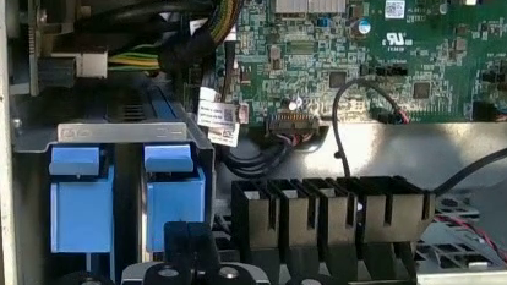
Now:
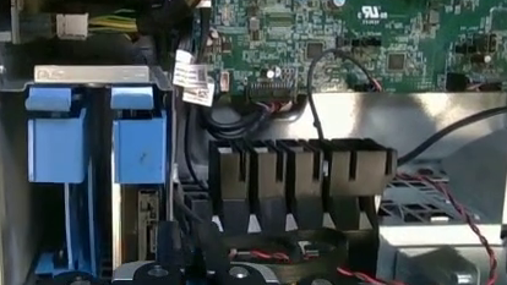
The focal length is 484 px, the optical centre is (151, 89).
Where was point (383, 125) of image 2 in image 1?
[409, 157]
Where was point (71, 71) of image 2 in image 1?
[99, 129]
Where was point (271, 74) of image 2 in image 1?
[293, 105]
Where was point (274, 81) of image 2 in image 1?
[296, 112]
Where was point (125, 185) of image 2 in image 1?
[158, 253]
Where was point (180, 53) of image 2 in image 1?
[204, 90]
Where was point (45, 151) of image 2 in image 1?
[70, 218]
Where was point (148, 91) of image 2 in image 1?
[186, 150]
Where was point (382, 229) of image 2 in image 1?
[420, 277]
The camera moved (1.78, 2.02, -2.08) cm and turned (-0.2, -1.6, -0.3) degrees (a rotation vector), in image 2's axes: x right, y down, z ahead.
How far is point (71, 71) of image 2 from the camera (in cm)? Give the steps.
Match in image 1: (99, 129)
Lens distortion: small
Without the rotation = (99, 129) rotated by (0.2, 1.6, 0.3) degrees = (112, 127)
Parallax in y = 127 − 71 = 56 px
Pixels from centre = 127 − 89 = 38 px
Depth = (focal length × move down − pixels from centre × move ahead) ÷ parallax = (484 × 2.02 − 38 × (-2.08)) ÷ 56 = (977.68 − (-79.04)) ÷ 56 = 1056.72 ÷ 56 = 18.9 cm
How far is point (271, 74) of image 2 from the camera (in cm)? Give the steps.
Match in image 1: (293, 105)
Lens distortion: small
Without the rotation = (293, 105) rotated by (0.2, 1.6, 0.3) degrees = (308, 104)
Parallax in x = 308 − 271 = 37 px
Pixels from centre = 308 − 151 = 157 px
Depth = (focal length × move right − pixels from centre × move ahead) ÷ parallax = (484 × 1.78 − 157 × (-2.08)) ÷ 37 = (861.52 − (-326.56)) ÷ 37 = 1188.08 ÷ 37 = 32.1 cm
